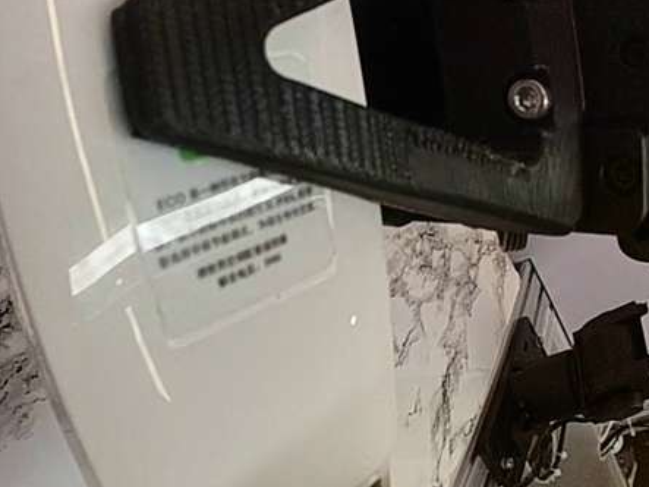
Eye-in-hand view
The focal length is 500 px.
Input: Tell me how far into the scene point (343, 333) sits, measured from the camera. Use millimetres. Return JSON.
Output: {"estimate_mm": 74}
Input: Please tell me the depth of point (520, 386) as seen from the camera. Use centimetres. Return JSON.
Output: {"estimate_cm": 42.3}
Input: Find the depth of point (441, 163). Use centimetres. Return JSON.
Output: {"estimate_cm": 6.5}
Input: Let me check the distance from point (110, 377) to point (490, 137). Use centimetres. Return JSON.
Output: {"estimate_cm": 7.0}
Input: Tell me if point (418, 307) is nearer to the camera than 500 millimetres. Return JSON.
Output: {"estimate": true}
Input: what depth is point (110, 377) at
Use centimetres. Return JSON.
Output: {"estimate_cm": 5.1}
